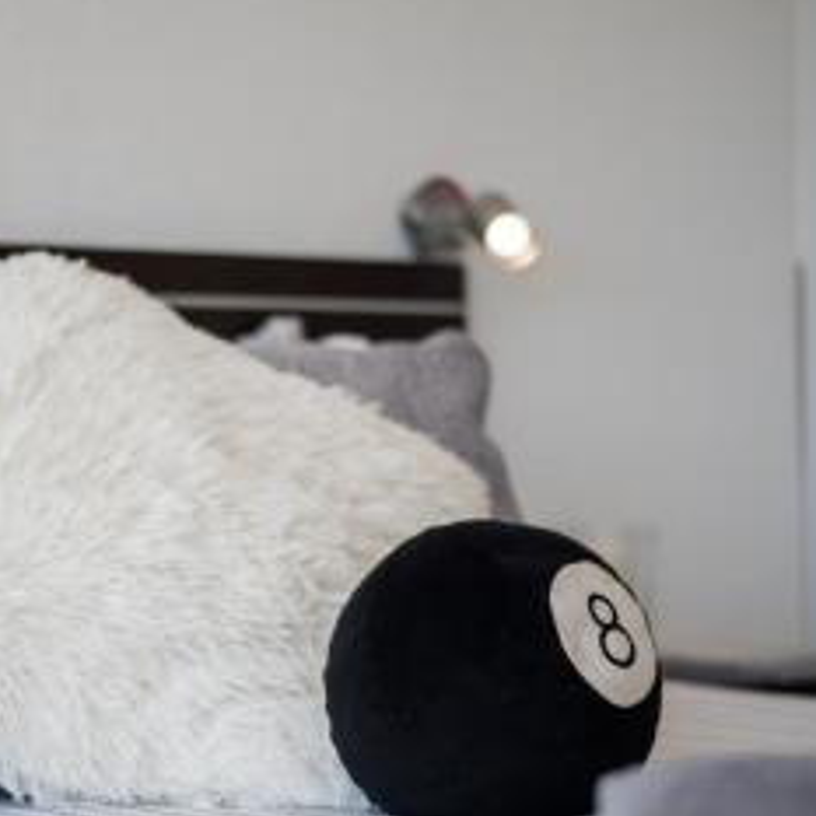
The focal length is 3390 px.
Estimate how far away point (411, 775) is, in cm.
241.1
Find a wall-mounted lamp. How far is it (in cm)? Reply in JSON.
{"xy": [467, 218], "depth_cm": 356.2}
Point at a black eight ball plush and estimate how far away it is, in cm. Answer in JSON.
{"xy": [492, 677], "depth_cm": 238.1}
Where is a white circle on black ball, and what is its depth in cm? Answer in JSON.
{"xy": [604, 632], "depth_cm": 244.9}
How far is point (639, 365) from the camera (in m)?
3.923
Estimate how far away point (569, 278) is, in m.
3.853
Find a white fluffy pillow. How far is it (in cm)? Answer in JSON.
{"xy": [117, 551], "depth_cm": 252.0}
